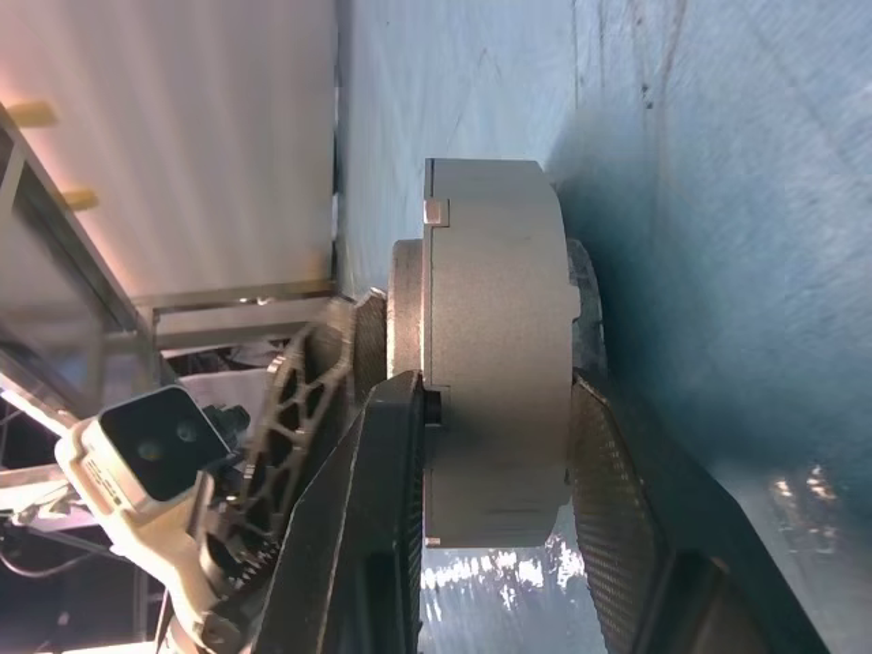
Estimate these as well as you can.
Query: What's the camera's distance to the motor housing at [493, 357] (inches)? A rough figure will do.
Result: Somewhere near 3 inches.
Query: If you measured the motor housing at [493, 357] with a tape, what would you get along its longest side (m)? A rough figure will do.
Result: My estimate is 0.08 meters.
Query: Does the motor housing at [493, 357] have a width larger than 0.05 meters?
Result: Nope.
